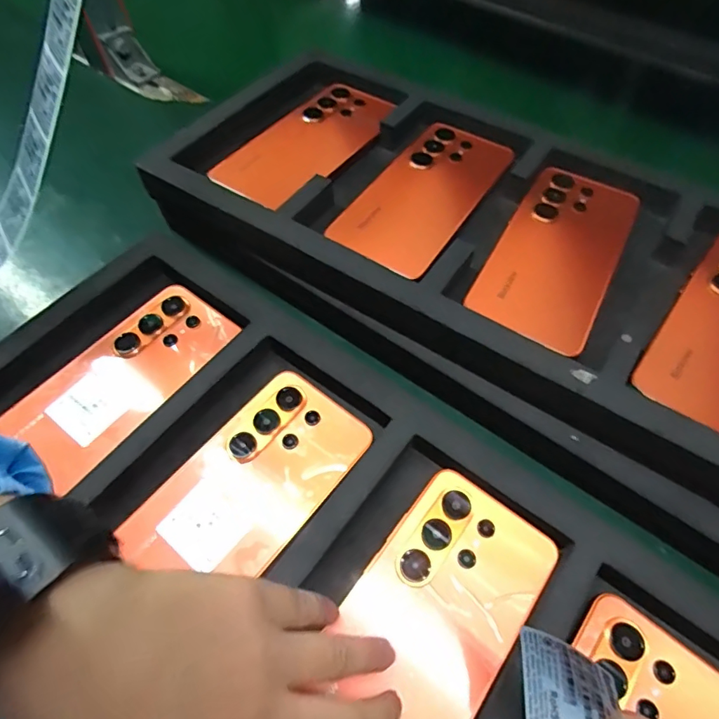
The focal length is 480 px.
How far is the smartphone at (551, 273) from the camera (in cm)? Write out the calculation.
Edge pixels: (596, 181), (519, 333)
Actual size across the view ≈ 11.9 cm
Size in the image = sqrt((596 - 519)^2 + (333 - 181)^2) = 170 px
Distance = focal length * actual size / size in the image = 480 * 11.9 / 170 = 33.6 cm
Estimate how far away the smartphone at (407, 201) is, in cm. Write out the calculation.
Edge pixels: (468, 132), (368, 259)
Actual size across the view ≈ 12.2 cm
Size in the image = sqrt((468 - 368)^2 + (259 - 132)^2) = 162 px
Distance = focal length * actual size / size in the image = 480 * 12.2 / 162 = 36.1 cm
